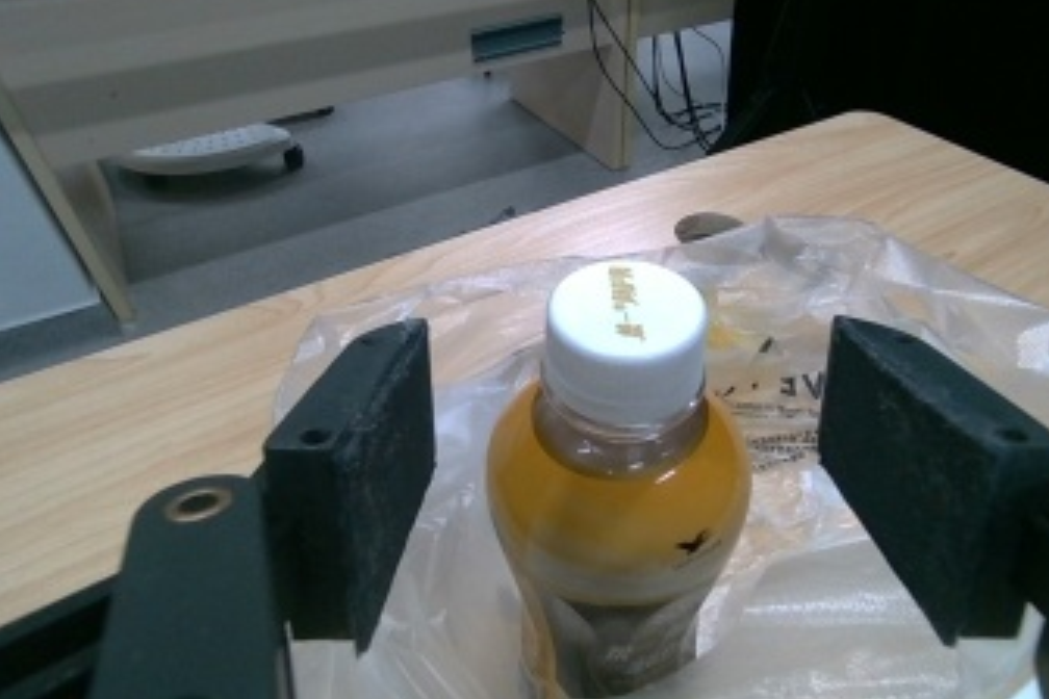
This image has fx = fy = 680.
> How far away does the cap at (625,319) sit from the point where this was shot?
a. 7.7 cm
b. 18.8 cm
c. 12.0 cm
c
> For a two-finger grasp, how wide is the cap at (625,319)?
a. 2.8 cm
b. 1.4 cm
a
